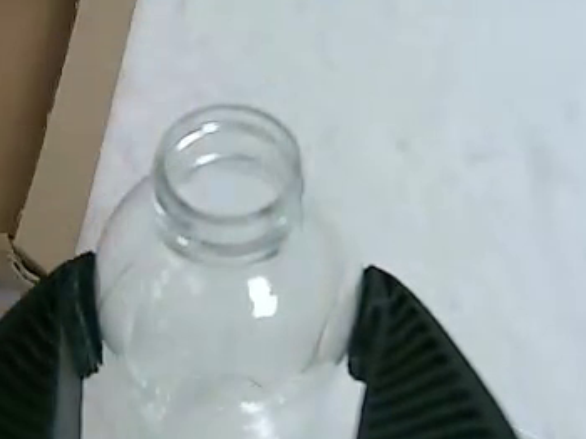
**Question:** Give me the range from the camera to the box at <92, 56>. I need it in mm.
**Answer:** 239 mm.

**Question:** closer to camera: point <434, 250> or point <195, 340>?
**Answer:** Point <195, 340>.

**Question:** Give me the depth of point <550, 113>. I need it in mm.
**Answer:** 265 mm.

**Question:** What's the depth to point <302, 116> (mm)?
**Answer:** 264 mm.

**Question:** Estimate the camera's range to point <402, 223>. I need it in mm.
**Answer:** 250 mm.

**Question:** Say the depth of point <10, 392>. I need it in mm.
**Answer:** 98 mm.

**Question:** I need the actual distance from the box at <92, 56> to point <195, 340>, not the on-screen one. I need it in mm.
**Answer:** 142 mm.

